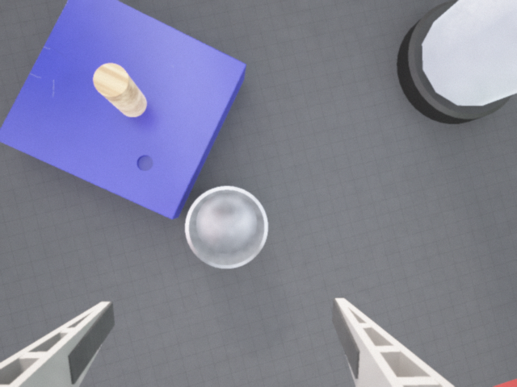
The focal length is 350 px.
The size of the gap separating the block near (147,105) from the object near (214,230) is 9mm.
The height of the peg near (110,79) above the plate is 42mm.
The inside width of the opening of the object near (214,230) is 46mm.
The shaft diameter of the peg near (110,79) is 18mm.
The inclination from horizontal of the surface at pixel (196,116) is 0 degrees.
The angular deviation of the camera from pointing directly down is 6 degrees.
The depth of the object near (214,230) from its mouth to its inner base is 43mm.
